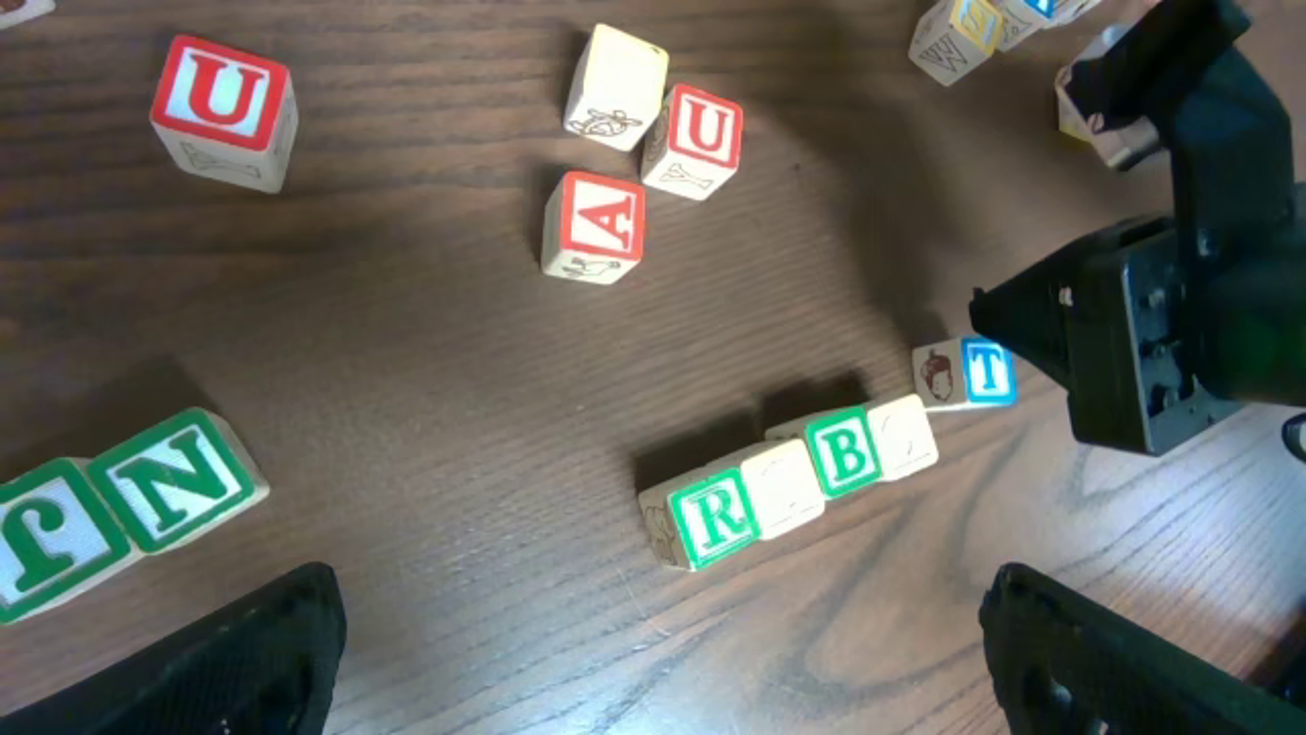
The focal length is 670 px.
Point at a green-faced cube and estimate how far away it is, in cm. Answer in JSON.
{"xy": [178, 478], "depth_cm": 17.4}
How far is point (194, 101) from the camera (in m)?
0.19
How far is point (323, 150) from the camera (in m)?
0.23
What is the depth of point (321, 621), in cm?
9.1
